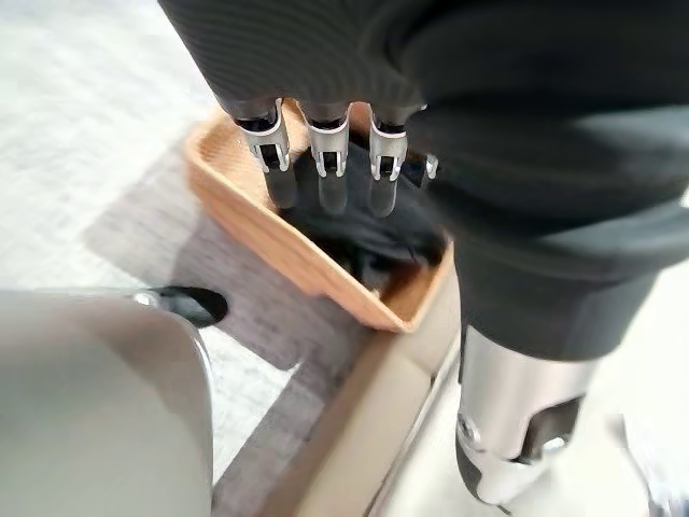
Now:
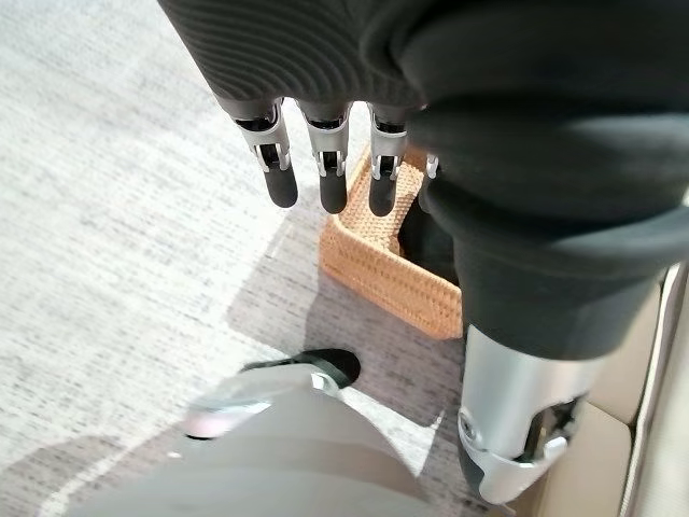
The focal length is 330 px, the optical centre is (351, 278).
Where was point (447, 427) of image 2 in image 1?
[305, 373]
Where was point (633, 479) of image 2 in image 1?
[422, 418]
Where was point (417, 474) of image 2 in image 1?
[265, 410]
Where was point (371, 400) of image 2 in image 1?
[234, 341]
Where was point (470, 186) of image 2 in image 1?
on the gripper
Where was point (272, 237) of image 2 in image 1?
[150, 166]
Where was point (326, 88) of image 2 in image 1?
on the gripper
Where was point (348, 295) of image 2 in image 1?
[226, 239]
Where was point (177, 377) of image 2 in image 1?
[15, 291]
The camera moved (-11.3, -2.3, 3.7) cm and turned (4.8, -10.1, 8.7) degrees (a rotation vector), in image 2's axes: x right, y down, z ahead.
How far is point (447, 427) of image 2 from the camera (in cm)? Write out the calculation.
In image 1: (305, 373)
Lens distortion: small
With the camera's turn undone = (305, 373) rotated by (-4.8, 10.1, -8.7) degrees = (380, 405)
Parallax in x = 380 - 447 = -67 px
Pixels from centre = 380 - 351 = 29 px
Depth = (focal length * move right - pixels from centre * move ahead) / parallax = (330 * (-11.3) - 29 * 3.7) / (-67) = (-3729 - 107.3) / (-67) = -3836.3 / (-67) = 57.3 cm
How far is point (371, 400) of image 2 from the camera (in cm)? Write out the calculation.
In image 1: (234, 341)
Lens distortion: small
With the camera's turn undone = (234, 341) rotated by (-4.8, 10.1, -8.7) degrees = (307, 379)
Parallax in x = 307 - 371 = -64 px
Pixels from centre = 307 - 351 = -44 px
Depth = (focal length * move right - pixels from centre * move ahead) / parallax = (330 * (-11.3) - (-44) * 3.7) / (-64) = (-3729 - (-162.8)) / (-64) = -3566.2 / (-64) = 55.7 cm
